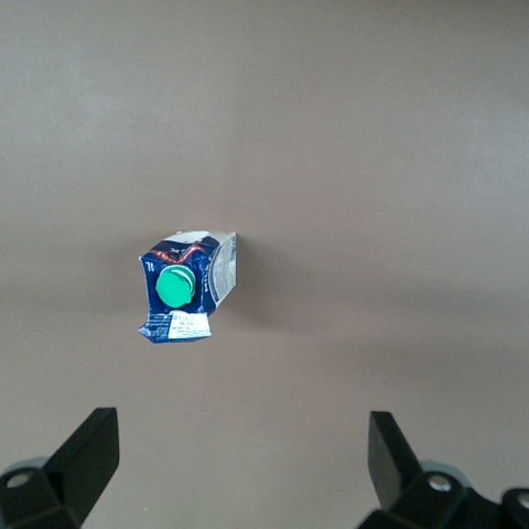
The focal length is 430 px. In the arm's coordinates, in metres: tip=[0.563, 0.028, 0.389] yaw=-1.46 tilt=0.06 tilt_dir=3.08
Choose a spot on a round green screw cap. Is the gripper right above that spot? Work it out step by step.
Round green screw cap: at (176, 280)
Going straight down, the gripper lands at: (267, 260)
Offset right in the image ≈ -0.070 m
Offset up in the image ≈ 0.017 m (measured in the arm's xy plane; from this camera angle, the point appears below the landing spot)
Image right, in the arm's axes = (cos(yaw), sin(yaw)) = (cos(-1.46), sin(-1.46)) = (0.111, -0.994)
Image up, in the arm's axes = (-sin(yaw), cos(yaw)) = (0.994, 0.111)
Move = offset right × image right + offset up × image up = -0.070 × (0.111, -0.994) + 0.017 × (0.994, 0.111) = (0.009, 0.071) m
Goal = tip + move = (0.563, 0.028) + (0.009, 0.071) = (0.572, 0.099) m
Length of the move = √(0.009² + 0.071²) = 0.072 m
Lined up (within 0.02 m)? 0.072 ≥ 0.02, so no
